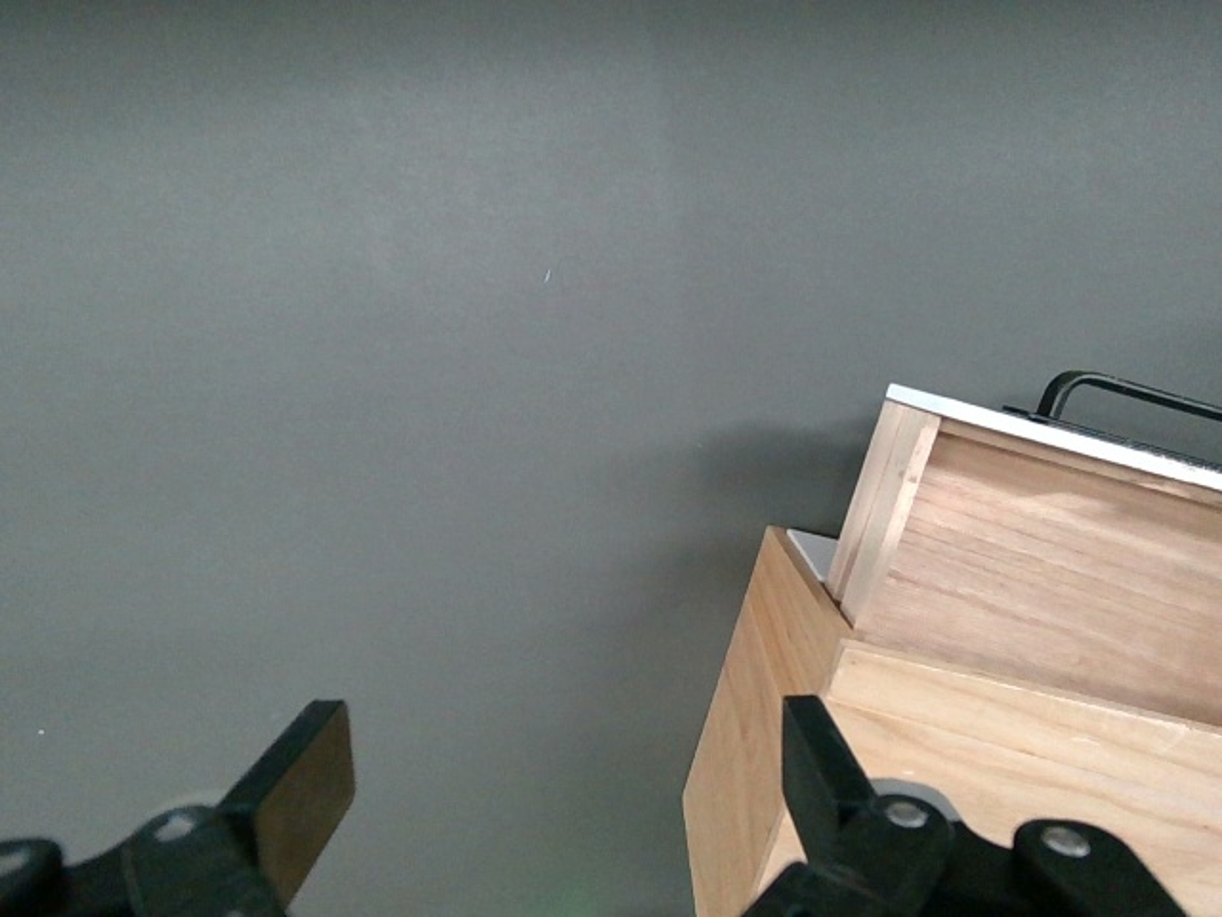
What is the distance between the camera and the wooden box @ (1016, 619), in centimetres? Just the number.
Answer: 46
